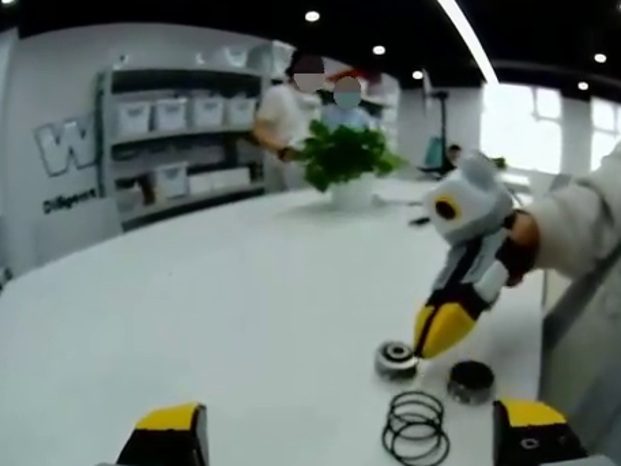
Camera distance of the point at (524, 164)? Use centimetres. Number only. 390.8
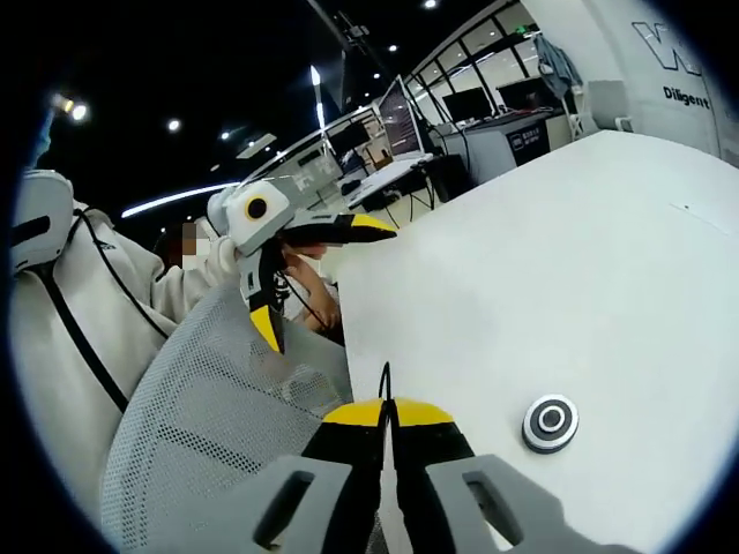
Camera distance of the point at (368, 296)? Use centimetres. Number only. 39.6
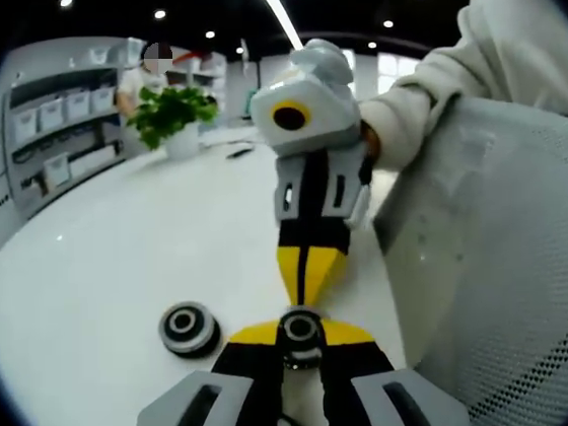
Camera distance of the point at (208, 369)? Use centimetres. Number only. 10.7
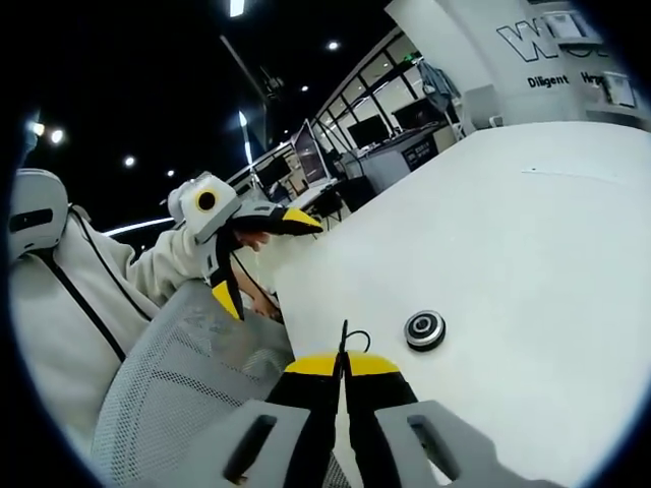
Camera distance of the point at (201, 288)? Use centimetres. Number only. 30.7
